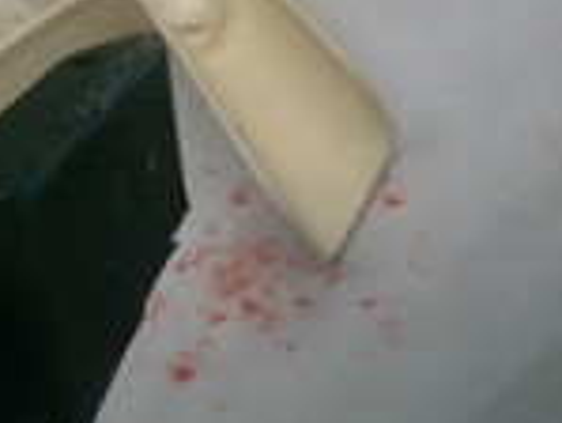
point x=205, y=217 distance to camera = 18 centimeters
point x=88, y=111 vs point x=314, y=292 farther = point x=314, y=292
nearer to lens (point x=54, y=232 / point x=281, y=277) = point x=54, y=232
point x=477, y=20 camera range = 17 centimeters
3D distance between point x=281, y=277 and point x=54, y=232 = 9 centimeters
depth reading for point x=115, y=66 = 10 centimeters
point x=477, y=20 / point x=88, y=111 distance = 11 centimeters
